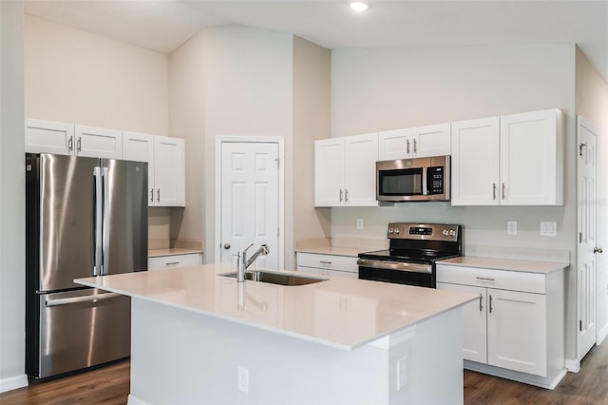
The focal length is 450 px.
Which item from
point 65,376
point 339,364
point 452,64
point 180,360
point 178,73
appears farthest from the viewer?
point 178,73

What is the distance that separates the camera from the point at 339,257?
444 centimetres

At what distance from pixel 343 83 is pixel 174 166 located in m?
2.09

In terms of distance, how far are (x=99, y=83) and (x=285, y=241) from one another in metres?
2.56

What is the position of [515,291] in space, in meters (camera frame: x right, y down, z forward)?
(1.57, 0.66, 3.34)

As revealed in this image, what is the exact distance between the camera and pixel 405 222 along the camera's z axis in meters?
4.53

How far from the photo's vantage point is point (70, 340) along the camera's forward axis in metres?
3.59

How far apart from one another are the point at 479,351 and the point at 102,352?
308cm

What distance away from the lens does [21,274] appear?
3396mm

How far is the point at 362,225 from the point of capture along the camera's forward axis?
4922 millimetres

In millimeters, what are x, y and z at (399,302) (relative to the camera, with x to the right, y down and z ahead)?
(441, 463, 2078)

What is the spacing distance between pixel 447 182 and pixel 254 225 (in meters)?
1.99

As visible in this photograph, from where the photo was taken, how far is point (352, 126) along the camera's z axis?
4988 mm

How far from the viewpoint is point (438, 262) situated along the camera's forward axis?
3684 mm

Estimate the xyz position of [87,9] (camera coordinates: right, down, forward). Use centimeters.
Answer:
(-198, -177, 412)

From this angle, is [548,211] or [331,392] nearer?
[331,392]

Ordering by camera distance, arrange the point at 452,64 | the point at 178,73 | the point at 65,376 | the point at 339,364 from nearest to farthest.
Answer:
the point at 339,364 → the point at 65,376 → the point at 452,64 → the point at 178,73

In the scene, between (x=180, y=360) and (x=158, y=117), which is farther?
(x=158, y=117)

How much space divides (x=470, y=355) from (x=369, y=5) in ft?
9.37

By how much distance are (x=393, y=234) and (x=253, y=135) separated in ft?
5.81

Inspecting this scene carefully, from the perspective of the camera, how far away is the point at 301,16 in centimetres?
404

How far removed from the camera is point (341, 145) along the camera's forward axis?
15.5 feet

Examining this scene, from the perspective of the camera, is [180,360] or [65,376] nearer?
[180,360]
